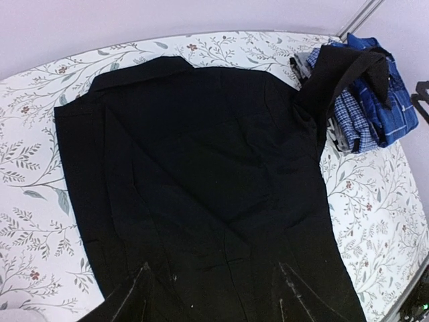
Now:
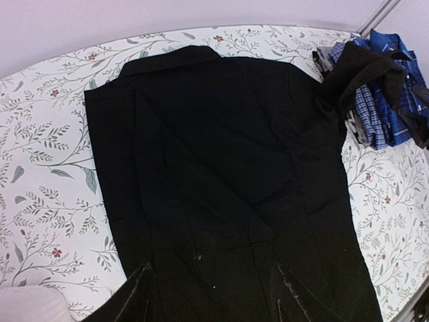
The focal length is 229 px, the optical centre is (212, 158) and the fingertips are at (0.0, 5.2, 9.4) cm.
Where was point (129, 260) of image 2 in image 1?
[106, 282]
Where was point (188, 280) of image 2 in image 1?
[166, 300]
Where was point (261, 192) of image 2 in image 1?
[236, 208]
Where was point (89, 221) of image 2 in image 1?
[64, 243]
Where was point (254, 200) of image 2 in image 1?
[229, 217]
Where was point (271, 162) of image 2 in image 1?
[247, 176]
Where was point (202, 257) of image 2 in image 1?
[178, 278]
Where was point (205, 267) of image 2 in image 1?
[181, 287]
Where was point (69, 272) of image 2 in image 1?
[48, 294]
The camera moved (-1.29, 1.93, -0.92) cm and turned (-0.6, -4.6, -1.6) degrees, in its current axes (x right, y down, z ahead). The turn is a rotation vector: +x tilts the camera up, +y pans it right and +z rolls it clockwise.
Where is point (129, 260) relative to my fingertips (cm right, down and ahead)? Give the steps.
In image 1: (106, 282)
Lens distortion: too large to triangulate
Depth ~ 25.5 cm
Right of the camera ~ -10.4 cm
Down from the camera ~ 12.9 cm
From the fingertips = (right, down, depth) - fingertips = (-10.4, 12.9, 25.5) - (0.0, 5.2, 9.4) = (-10.4, 7.7, 16.1) cm
Between the fingers? no
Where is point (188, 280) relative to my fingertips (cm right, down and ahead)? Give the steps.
In image 1: (166, 300)
Lens distortion: too large to triangulate
Depth ~ 25.7 cm
Right of the camera ~ -3.0 cm
Down from the camera ~ 15.2 cm
From the fingertips = (right, down, depth) - fingertips = (-3.0, 15.2, 25.7) - (0.0, 5.2, 9.4) = (-3.0, 10.0, 16.3) cm
Between the fingers? no
